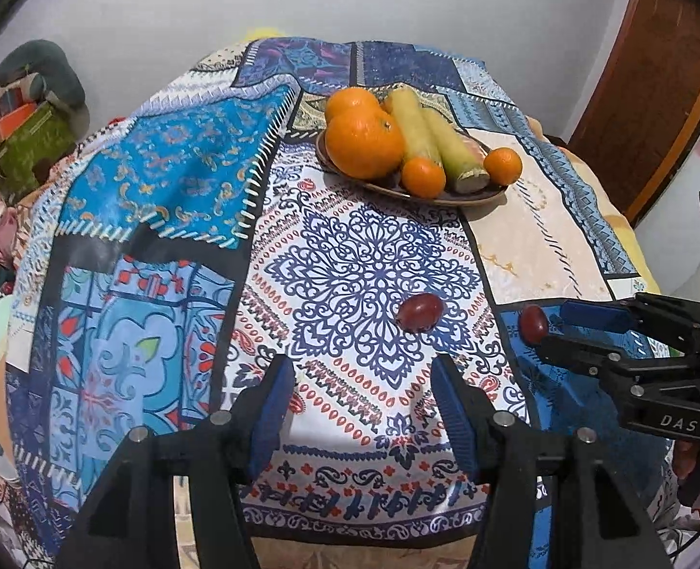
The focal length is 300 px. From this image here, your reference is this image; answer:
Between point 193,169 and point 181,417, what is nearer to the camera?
point 181,417

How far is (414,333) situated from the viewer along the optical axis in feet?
0.560

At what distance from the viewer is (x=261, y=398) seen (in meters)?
0.086

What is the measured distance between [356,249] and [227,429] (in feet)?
0.513

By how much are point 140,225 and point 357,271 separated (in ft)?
0.526

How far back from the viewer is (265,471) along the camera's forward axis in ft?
0.349

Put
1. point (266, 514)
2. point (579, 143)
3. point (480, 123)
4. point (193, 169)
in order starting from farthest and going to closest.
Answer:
1. point (579, 143)
2. point (480, 123)
3. point (193, 169)
4. point (266, 514)

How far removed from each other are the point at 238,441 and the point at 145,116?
1.506 ft

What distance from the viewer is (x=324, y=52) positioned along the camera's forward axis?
0.441 metres

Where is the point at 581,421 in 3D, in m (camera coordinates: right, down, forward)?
(0.145, 0.087, 0.131)

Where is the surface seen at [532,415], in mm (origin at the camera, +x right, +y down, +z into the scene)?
(103, 75, 135)

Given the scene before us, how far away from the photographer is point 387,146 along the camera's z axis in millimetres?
196

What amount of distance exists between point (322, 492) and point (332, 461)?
1.6 cm

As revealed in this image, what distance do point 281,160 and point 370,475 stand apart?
0.252m

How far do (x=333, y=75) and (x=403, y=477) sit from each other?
534 millimetres

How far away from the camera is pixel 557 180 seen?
30.4 centimetres

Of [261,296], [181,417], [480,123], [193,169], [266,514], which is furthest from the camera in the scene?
[480,123]

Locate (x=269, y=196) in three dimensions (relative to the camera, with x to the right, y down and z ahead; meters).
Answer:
(-0.064, -0.069, 0.222)

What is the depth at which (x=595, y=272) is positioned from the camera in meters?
0.224

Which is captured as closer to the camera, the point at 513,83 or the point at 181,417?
the point at 181,417

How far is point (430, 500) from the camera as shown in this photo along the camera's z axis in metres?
0.108

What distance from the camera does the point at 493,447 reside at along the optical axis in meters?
0.064
